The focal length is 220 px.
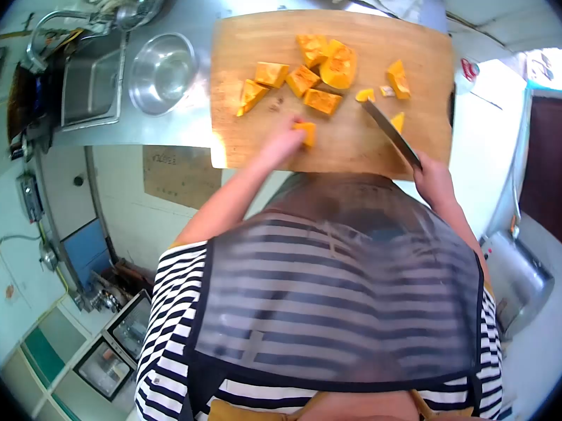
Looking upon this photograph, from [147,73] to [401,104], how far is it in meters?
0.66

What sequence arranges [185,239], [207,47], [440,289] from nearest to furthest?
1. [440,289]
2. [185,239]
3. [207,47]

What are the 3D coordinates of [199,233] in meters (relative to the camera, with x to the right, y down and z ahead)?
(-0.122, 0.035, 0.309)

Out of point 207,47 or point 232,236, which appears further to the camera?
point 207,47

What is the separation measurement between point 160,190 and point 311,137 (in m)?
1.55

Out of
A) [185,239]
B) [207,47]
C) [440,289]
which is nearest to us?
[440,289]

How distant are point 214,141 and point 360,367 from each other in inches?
20.92

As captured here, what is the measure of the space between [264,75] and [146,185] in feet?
5.32

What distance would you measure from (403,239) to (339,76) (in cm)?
32.6

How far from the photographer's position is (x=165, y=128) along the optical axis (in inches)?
20.69

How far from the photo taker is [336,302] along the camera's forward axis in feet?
0.50

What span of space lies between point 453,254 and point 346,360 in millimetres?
162

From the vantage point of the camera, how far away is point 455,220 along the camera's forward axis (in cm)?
27.3

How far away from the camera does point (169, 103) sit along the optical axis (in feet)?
1.62

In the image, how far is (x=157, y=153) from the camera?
1403 millimetres

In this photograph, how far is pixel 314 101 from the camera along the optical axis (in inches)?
15.30

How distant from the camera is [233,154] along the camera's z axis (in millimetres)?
511

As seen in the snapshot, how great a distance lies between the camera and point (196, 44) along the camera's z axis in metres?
0.41

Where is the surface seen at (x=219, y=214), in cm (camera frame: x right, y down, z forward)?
(-9.0, 0.7, 31.2)

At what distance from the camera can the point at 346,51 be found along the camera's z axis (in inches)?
13.02

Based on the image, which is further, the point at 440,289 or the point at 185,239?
the point at 185,239

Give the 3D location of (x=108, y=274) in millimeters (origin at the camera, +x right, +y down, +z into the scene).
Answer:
(-1836, 722, 1701)

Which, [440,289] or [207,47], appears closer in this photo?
[440,289]
